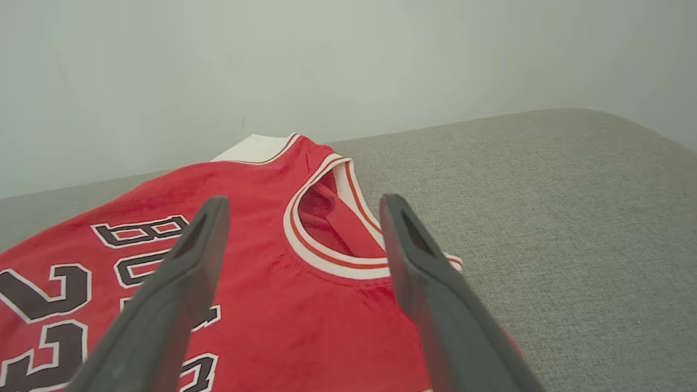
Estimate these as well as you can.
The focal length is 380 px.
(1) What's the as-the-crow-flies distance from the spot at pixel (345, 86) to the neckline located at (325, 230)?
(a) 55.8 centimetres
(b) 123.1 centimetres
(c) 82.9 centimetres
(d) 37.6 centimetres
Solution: d
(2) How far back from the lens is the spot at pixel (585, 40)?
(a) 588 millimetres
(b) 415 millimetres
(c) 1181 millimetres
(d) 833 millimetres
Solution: a
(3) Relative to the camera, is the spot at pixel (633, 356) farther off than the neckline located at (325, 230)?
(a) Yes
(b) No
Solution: b
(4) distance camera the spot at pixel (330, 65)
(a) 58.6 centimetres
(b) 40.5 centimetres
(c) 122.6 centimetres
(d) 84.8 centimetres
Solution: a
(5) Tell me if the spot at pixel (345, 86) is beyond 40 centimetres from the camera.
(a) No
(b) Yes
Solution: b
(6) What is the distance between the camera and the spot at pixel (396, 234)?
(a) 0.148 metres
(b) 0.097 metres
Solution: b
